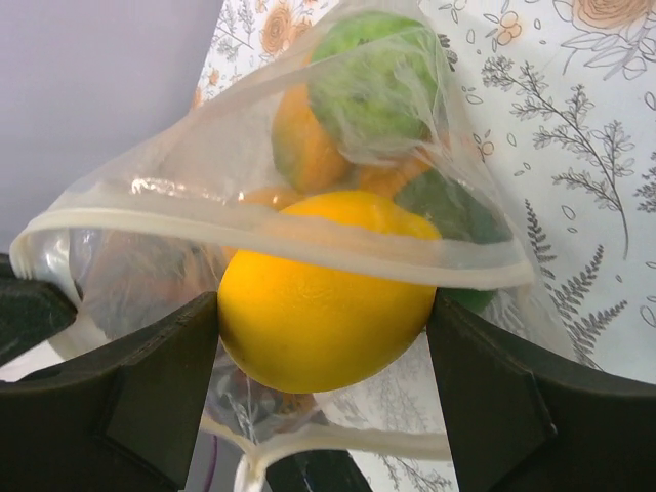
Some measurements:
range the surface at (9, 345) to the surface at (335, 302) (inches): 3.3
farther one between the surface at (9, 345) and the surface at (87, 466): surface at (9, 345)
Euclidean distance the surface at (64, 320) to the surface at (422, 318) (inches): 4.1
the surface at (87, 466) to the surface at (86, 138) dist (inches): 21.5
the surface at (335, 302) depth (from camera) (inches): 4.6
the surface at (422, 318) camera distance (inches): 5.2
